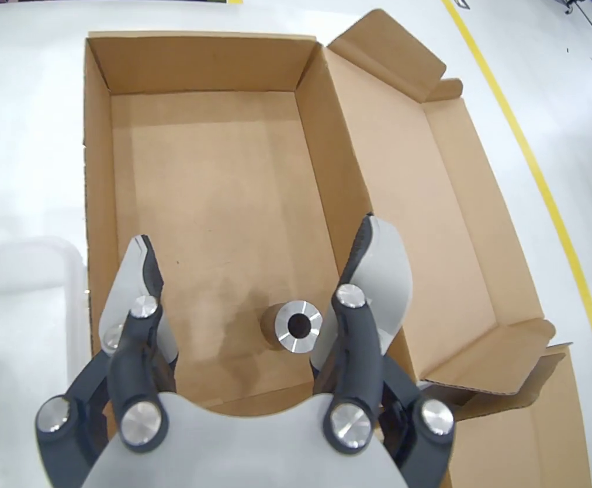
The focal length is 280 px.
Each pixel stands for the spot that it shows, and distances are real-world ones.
Euclidean distance the spot at pixel (363,84) to the spot at pixel (293,139) - 9.3 cm
distance camera to the metal sleeve near (297,327) - 21.8 cm
sensor-to-spot at pixel (433,89) distance - 37.8 cm
distance from camera to the spot at pixel (529,73) - 173.3 cm
estimated depth of the spot at pixel (62,328) - 20.3 cm
extra depth of the spot at pixel (293,139) over the spot at pixel (211,274) - 5.8 cm
the spot at pixel (363,84) depth estimate - 29.4 cm
the spot at pixel (422,241) depth - 27.5 cm
